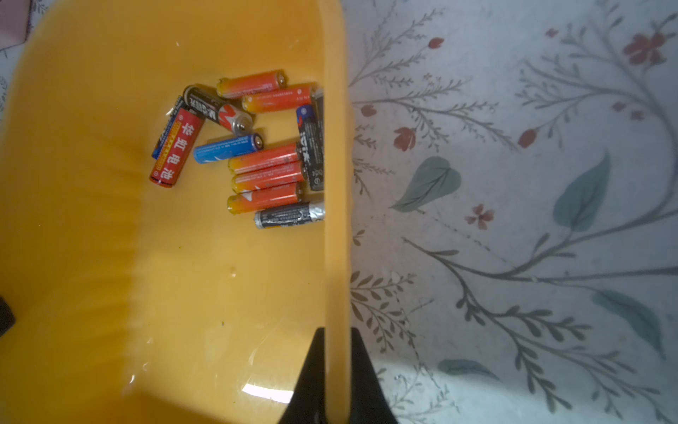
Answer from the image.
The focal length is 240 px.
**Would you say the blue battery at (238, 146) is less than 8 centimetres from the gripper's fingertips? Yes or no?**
No.

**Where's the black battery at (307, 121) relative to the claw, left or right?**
Left.

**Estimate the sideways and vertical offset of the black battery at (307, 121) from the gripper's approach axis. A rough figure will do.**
Left by 2 centimetres and up by 7 centimetres.

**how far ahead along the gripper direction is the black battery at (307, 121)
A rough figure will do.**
7 centimetres.

